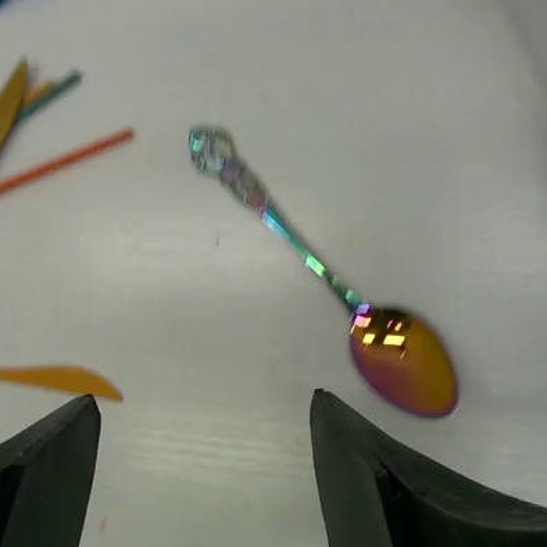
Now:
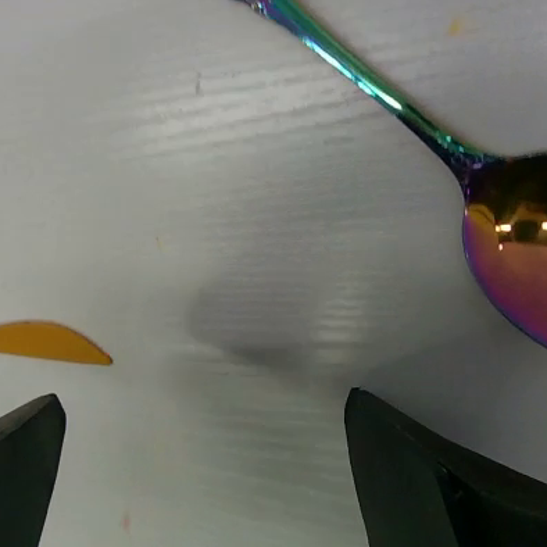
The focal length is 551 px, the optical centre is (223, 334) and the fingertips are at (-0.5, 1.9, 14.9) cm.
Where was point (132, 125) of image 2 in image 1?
[171, 253]
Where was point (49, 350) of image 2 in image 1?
[75, 387]
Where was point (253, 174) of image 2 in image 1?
[240, 295]
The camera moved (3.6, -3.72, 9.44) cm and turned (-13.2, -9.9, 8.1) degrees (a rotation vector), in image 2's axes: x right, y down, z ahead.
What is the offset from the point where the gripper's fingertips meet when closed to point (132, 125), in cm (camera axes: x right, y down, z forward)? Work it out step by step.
In image 1: (171, 253)
Lens distortion: small
Without the rotation = (171, 253) rotated by (13.2, 9.9, -8.1) degrees = (245, 119)
Shift in x = 245 - 132 = 113 px
Pixels from centre = 245 - 223 = 22 px
Depth = (focal length * move right - pixels from centre * move ahead) / shift = (551 * 3.6 - 22 * 9.44) / 113 = (1983.6 - 207.68) / 113 = 1775.92 / 113 = 15.7 cm
Right of the camera = (x - centre x) * depth / focal length = (132 - 223) * 15.7 / 551 = -2.6 cm
Down from the camera = (y - centre y) * depth / focal length = (125 - 334) * 15.7 / 551 = -6.0 cm
From the fingertips = (right, down, depth) - fingertips = (-2.6, -6.0, 15.7) - (-0.5, 1.9, 14.9) = (-2.1, -7.9, 0.8) cm
Between the fingers? no
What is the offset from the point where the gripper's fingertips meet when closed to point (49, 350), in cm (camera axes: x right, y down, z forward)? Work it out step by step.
In image 1: (75, 387)
Lens distortion: small
Without the rotation = (75, 387) rotated by (13.2, 9.9, -8.1) degrees = (173, 273)
Shift in x = 173 - 49 = 124 px
Pixels from centre = 173 - 223 = -50 px
Depth = (focal length * move right - pixels from centre * move ahead) / shift = (551 * 3.6 - (-50) * 9.44) / 124 = (1983.6 - (-472)) / 124 = 2455.6 / 124 = 19.8 cm
Right of the camera = (x - centre x) * depth / focal length = (49 - 223) * 19.8 / 551 = -6.3 cm
Down from the camera = (y - centre y) * depth / focal length = (350 - 334) * 19.8 / 551 = 0.6 cm
From the fingertips = (right, down, depth) - fingertips = (-6.3, 0.6, 19.8) - (-0.5, 1.9, 14.9) = (-5.8, -1.3, 4.9) cm
Between the fingers? no
